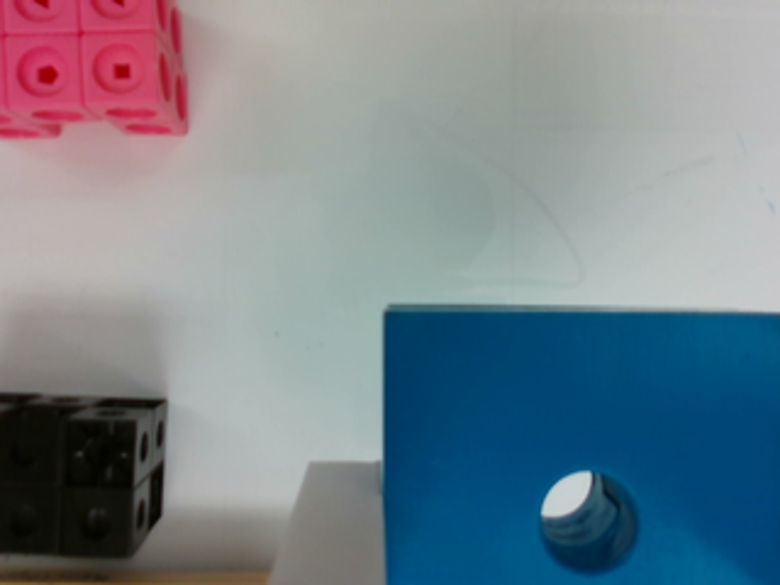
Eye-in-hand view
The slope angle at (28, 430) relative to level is 8 deg.
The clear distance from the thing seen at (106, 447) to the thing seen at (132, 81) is 80 millimetres.
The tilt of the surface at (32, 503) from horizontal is 6 deg.
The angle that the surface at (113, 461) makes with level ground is 9 deg.
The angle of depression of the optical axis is 86 deg.
